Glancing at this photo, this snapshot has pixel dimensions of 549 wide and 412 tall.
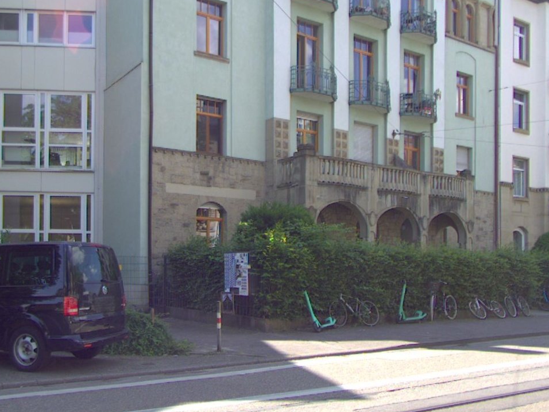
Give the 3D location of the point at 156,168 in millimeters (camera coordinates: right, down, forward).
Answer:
(-3955, -1234, 18799)

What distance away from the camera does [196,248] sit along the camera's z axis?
1610cm

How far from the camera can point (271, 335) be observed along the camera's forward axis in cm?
1219

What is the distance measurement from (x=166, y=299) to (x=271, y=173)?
241 inches

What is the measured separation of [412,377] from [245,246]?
6.36 meters

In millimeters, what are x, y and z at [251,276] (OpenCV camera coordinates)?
(-567, 1663, 13913)

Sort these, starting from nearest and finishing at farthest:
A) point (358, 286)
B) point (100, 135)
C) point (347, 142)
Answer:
point (358, 286)
point (100, 135)
point (347, 142)

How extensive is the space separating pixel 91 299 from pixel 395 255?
10501 mm

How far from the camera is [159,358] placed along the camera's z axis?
9106mm

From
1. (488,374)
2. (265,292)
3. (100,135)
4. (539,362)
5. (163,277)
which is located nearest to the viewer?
(488,374)

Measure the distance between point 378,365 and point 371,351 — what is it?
72.3 inches

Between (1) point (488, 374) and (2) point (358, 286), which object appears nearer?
(1) point (488, 374)

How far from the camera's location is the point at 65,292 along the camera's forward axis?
798 cm

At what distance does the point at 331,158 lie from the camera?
2127 cm

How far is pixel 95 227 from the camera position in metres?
20.5

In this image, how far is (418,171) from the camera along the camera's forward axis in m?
24.5

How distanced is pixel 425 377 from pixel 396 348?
325 cm

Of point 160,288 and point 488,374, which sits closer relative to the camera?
point 488,374

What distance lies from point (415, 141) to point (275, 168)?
8.91 metres

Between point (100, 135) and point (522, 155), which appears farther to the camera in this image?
point (522, 155)

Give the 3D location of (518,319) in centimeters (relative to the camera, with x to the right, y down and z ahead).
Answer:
(680, 314, 1740)

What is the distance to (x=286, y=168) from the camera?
21086mm

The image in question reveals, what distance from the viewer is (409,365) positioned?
9.42 m
